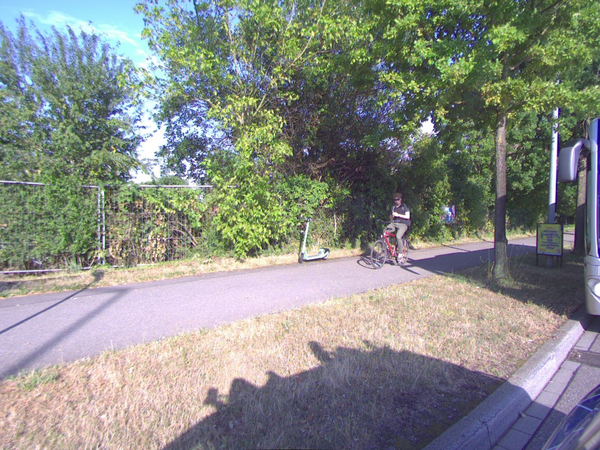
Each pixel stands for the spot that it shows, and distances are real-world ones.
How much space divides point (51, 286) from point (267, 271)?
3.94 metres

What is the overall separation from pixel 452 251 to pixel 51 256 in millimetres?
12398

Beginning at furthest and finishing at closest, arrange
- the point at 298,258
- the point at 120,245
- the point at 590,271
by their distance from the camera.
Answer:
the point at 298,258 > the point at 120,245 > the point at 590,271

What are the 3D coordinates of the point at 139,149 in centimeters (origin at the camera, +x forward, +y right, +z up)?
(984, -431, 194)

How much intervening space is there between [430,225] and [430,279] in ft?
29.2

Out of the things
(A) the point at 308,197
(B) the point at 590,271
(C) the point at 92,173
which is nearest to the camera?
(B) the point at 590,271

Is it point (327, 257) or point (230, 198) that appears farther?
point (327, 257)

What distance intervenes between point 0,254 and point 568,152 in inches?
389

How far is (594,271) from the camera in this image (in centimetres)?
502

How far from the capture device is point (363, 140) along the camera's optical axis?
9270mm

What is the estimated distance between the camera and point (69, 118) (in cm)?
756

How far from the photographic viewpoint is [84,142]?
320 inches

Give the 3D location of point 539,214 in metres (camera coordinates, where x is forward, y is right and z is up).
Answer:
(29.47, 18.59, 0.77)

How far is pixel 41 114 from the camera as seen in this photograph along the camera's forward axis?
24.8 ft

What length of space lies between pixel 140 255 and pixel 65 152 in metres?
2.69

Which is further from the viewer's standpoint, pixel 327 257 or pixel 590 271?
pixel 327 257

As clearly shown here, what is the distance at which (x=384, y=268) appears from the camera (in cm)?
917

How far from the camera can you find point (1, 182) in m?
7.26

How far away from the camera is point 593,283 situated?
5128mm

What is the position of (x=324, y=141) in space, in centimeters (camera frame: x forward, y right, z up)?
(1124, 75, 243)

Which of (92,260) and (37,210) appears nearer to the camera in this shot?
(37,210)

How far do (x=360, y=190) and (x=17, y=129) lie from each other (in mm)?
10198

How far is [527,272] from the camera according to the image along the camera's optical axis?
372 inches
